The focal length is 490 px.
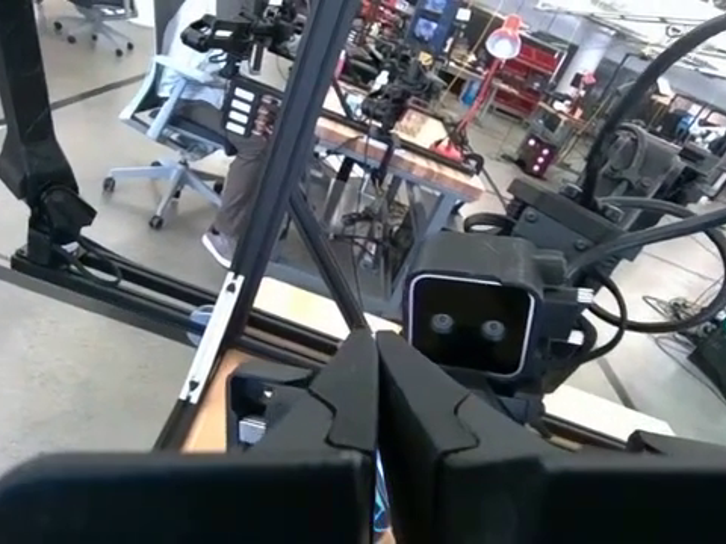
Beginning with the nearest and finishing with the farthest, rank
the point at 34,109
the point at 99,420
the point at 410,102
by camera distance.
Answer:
the point at 34,109 → the point at 99,420 → the point at 410,102

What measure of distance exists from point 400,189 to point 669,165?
110.46 inches

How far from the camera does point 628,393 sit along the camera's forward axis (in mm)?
2702

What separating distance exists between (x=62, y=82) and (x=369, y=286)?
8.682ft

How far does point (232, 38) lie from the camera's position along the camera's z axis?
160.9 cm

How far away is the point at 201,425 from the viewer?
510mm

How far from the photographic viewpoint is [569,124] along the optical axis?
17.939 ft

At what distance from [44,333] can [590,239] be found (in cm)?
169.7

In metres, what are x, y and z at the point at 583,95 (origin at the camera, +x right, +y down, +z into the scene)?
(2.342, -1.884, 5.386)

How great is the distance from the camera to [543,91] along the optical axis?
560.0 centimetres

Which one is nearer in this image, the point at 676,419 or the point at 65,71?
the point at 676,419

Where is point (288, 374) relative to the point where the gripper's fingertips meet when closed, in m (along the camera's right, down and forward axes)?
(-0.034, 0.024, 0.088)

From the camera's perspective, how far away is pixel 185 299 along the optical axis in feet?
2.117

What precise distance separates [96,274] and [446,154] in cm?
148.5

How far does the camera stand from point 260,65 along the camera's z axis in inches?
73.16

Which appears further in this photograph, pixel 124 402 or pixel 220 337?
pixel 124 402

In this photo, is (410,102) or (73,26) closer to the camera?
(410,102)

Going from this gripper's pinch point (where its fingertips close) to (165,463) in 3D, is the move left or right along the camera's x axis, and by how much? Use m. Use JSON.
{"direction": "left", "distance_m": 0.017}

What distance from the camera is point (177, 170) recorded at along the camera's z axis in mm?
2399

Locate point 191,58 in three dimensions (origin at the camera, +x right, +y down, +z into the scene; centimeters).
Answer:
(-59.8, -74.5, 166.6)

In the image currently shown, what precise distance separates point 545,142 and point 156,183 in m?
4.445

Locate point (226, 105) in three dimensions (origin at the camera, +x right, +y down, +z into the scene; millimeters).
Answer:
(-499, -608, 1754)

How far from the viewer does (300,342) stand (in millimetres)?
663

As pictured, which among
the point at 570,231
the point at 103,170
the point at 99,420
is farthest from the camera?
the point at 103,170

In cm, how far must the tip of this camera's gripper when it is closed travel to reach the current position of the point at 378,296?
210.4

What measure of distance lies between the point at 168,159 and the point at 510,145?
162.38 inches

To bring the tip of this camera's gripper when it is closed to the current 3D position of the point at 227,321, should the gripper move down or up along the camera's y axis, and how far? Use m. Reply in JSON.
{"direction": "down", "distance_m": 0.040}
